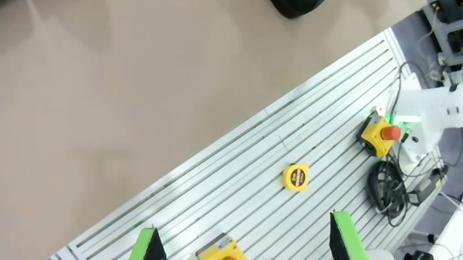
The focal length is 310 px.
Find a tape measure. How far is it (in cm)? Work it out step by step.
Location: (296, 176)
Endpoints: (294, 164), (294, 190)
Size in the image = 190 - 164 = 26 px
Actual size ≈ 5.7 cm
Depth = focal length × actual size / size in the image = 310 × 5.7 / 26 = 68.0 cm
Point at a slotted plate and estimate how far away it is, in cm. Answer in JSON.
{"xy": [249, 161], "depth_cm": 63.8}
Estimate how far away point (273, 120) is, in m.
0.664
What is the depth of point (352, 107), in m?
0.756
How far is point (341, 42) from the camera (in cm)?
57.5
